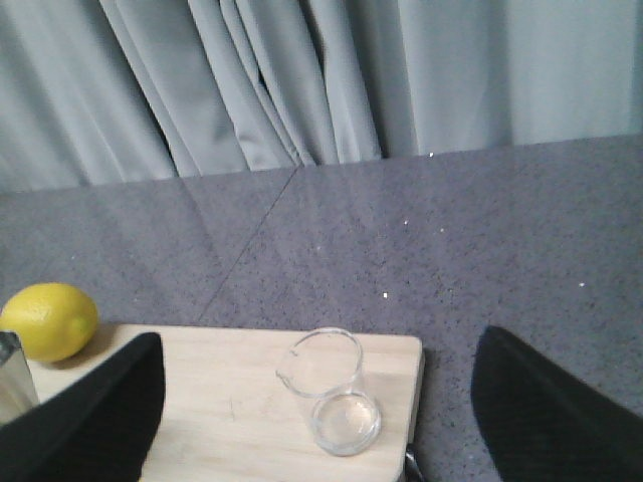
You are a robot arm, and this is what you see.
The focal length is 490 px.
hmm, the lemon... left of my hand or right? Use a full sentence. With respect to the fingers, the lemon is located on the left.
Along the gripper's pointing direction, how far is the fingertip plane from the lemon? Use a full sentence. The axial distance from the jaws to the lemon is 0.257 m.
